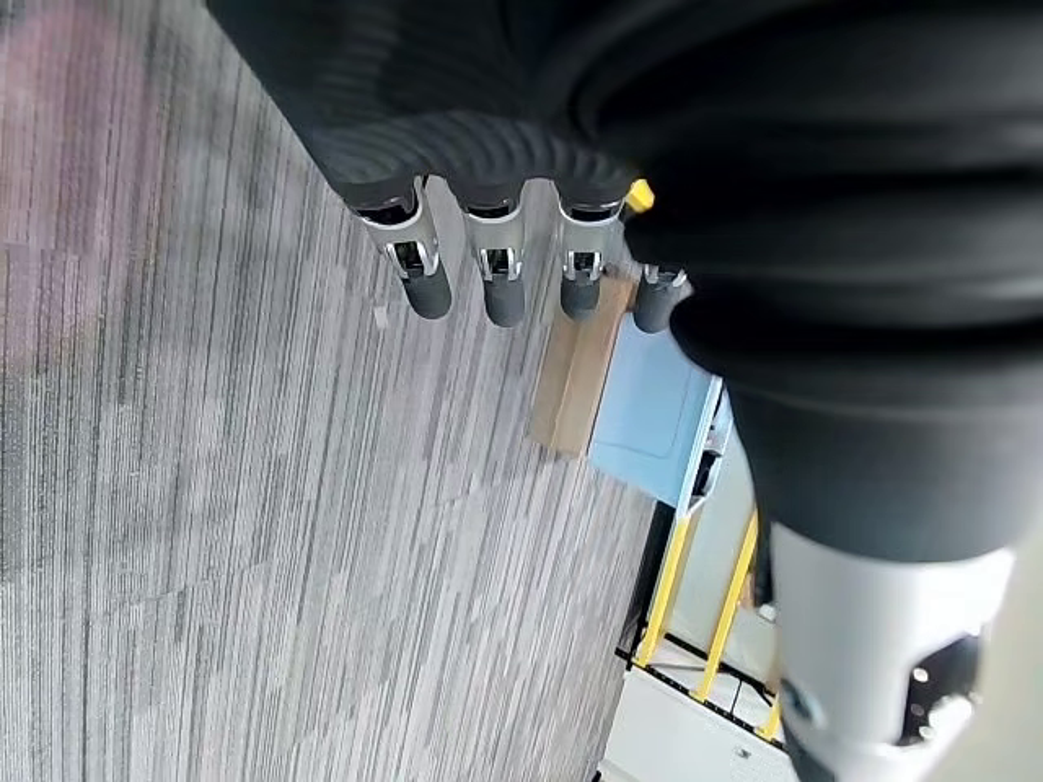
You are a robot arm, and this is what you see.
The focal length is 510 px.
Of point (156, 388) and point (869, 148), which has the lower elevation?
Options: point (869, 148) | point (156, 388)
point (156, 388)

